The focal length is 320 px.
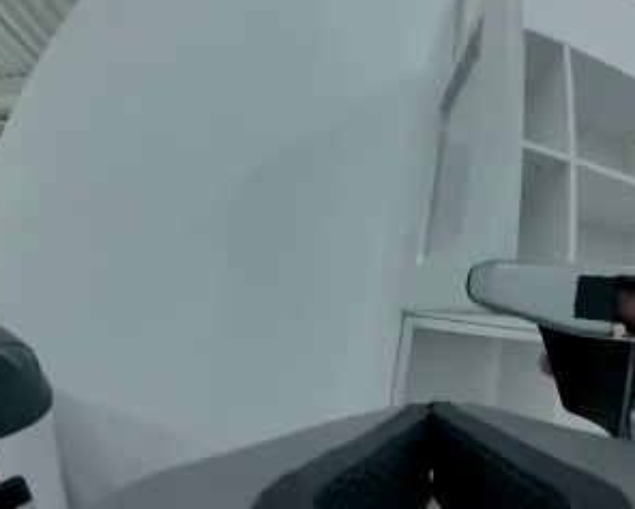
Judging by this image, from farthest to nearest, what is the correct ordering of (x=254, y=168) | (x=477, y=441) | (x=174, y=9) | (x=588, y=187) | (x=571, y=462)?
(x=174, y=9) > (x=254, y=168) > (x=588, y=187) > (x=477, y=441) > (x=571, y=462)

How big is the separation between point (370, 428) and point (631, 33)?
65.53 inches

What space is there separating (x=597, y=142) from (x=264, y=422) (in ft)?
3.732

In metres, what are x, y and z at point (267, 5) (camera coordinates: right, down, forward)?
(-0.191, -0.720, 0.837)

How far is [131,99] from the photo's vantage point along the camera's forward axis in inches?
32.91

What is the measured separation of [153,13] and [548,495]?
4.307 ft

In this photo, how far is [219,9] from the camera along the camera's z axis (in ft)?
2.814

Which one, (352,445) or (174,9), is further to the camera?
(174,9)

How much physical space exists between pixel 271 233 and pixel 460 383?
51.9 cm

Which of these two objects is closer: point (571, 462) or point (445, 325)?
point (571, 462)

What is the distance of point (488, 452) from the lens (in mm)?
68

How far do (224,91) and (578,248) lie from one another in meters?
0.995

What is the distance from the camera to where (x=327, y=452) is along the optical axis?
7.8 cm

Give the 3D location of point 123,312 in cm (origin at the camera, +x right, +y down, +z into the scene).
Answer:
(-44.9, 13.2, 74.0)

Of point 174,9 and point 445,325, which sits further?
point 174,9

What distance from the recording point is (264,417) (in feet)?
2.190

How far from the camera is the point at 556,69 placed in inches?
20.14

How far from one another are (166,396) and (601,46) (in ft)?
5.569

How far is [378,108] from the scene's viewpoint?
0.724 m

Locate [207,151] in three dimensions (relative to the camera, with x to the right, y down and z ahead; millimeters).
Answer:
(-269, -238, 772)

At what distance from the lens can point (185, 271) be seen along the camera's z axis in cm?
73.3

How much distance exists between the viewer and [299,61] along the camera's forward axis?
2.570ft

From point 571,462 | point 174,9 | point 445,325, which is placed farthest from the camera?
point 174,9
